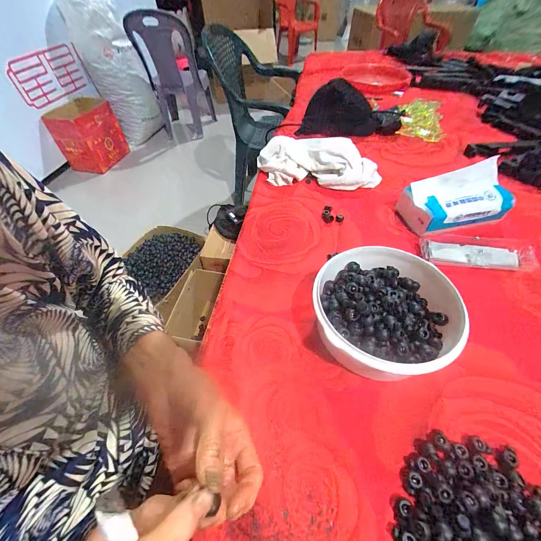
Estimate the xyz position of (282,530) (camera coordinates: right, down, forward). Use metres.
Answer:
(0.011, 0.226, 0.222)

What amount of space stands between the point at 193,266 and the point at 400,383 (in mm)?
673

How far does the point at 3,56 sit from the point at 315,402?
184.8cm

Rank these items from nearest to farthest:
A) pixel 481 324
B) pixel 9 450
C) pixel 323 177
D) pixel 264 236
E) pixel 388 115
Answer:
pixel 9 450, pixel 481 324, pixel 264 236, pixel 323 177, pixel 388 115

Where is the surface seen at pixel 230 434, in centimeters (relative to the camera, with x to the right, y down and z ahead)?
(-3.6, 14.9, 23.2)

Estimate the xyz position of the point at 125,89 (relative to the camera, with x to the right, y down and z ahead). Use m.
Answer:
(-0.877, -1.092, 1.546)

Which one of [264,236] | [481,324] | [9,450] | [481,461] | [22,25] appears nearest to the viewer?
[9,450]

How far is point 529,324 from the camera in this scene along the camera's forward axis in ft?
1.112

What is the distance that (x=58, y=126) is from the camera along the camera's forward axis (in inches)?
53.29

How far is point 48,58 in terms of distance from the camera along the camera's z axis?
1.273 m

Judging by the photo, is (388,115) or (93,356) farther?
(388,115)

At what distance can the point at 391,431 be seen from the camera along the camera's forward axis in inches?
10.83

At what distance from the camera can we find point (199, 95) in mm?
1842

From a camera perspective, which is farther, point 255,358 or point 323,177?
point 323,177

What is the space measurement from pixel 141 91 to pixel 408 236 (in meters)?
1.863

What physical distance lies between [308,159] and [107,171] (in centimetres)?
150.7

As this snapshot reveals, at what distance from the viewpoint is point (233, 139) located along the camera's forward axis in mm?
1843

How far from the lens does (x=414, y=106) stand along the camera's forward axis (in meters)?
0.739

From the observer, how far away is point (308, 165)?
559 millimetres

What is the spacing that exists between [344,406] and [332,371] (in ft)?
0.130

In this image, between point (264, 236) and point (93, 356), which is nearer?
point (93, 356)

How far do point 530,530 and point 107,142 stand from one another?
6.433ft

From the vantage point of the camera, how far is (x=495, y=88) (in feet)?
2.401
